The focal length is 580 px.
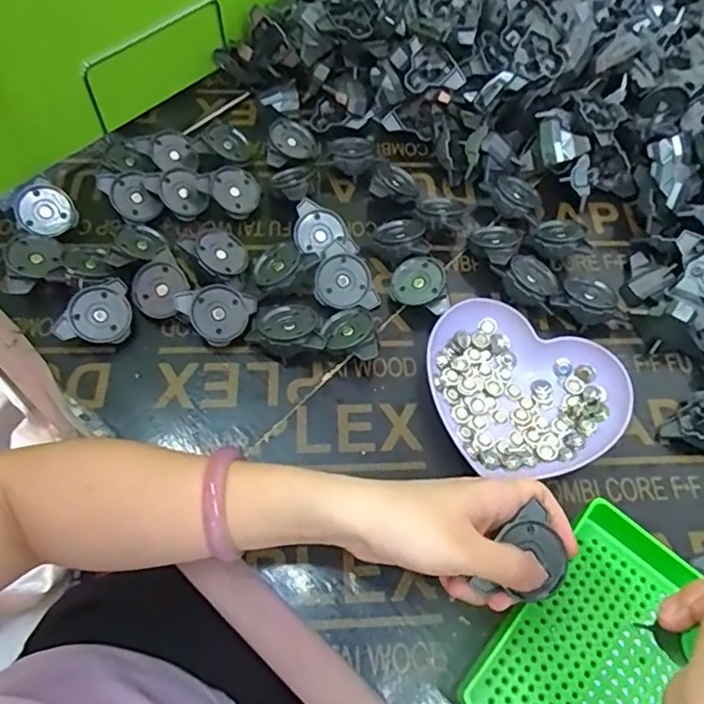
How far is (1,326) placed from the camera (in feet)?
1.393

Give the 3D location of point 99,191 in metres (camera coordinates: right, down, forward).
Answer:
(-0.220, -0.140, 0.505)

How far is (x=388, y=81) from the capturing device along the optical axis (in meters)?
0.537

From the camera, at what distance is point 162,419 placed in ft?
1.361

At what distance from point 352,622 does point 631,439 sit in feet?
0.787

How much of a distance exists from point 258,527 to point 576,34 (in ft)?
1.605

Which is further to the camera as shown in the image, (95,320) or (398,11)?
(398,11)

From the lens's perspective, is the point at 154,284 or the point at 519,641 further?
the point at 154,284

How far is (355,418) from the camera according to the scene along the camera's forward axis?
425 millimetres

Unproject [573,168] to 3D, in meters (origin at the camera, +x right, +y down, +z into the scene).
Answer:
(0.192, -0.159, 0.501)

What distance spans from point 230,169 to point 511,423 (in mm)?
310

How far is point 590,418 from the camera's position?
42.6 cm

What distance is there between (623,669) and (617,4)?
56.1 centimetres

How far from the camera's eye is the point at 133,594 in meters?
0.491

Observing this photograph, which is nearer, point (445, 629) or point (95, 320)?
point (445, 629)

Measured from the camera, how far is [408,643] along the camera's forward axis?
35.7cm

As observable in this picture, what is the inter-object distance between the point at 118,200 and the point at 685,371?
48.1cm

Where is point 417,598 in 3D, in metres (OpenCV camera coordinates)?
(0.041, 0.157, 0.369)

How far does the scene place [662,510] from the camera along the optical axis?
0.403 m

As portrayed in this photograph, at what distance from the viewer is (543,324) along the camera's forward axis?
473mm

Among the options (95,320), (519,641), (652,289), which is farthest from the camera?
(652,289)

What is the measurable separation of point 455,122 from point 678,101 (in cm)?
19.9

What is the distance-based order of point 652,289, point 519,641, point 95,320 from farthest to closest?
1. point 652,289
2. point 95,320
3. point 519,641
